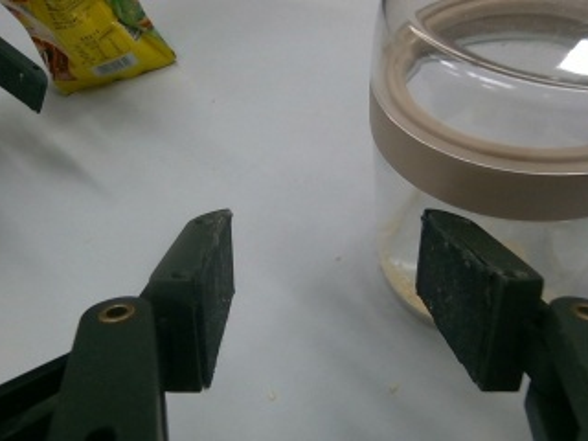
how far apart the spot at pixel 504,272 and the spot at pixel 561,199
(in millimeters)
37

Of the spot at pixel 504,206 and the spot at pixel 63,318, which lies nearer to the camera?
spot at pixel 504,206

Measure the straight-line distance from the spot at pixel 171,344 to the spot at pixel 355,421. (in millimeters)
93

